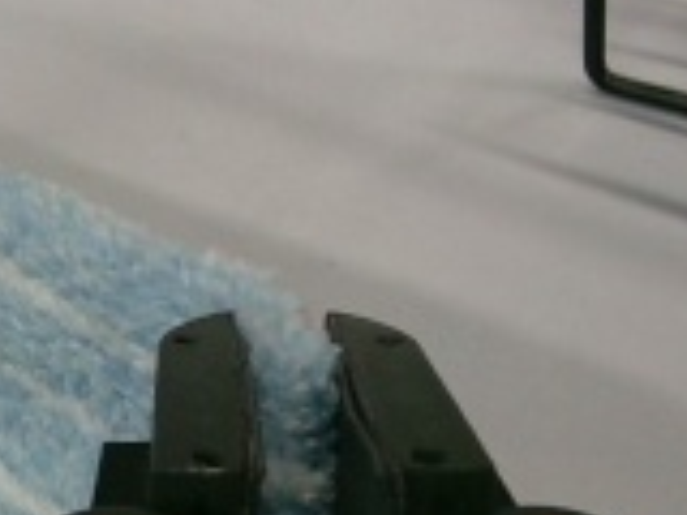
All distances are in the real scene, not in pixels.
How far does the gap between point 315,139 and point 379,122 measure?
1.5cm

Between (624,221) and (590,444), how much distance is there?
0.165 feet

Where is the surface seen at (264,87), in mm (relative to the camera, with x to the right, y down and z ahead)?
(-21, -43, 241)

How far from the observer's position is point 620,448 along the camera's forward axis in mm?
164

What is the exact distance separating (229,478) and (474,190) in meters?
0.141

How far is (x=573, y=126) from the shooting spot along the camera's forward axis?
213 mm

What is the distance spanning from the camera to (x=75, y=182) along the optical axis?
23.1 centimetres

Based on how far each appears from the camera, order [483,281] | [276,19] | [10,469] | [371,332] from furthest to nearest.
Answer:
[276,19], [483,281], [10,469], [371,332]

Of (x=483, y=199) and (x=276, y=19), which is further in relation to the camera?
(x=276, y=19)

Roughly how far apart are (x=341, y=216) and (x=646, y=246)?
6.1cm

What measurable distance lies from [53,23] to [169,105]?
6.3cm

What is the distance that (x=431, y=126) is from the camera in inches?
8.71

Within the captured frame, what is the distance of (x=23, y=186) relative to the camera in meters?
0.156

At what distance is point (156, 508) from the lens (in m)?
0.073

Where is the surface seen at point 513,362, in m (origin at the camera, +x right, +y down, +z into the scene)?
(0.030, 0.020, 0.178)

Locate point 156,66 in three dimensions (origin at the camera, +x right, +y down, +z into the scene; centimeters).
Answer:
(-5.2, -5.2, 25.6)

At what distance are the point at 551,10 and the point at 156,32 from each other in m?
0.106

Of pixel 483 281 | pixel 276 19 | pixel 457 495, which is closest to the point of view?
pixel 457 495

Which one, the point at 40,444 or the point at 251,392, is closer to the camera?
the point at 251,392

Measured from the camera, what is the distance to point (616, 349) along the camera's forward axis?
0.176 m

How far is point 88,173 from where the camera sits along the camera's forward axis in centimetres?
23.3

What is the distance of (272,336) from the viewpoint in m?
0.111

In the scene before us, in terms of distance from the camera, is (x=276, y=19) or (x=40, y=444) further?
(x=276, y=19)
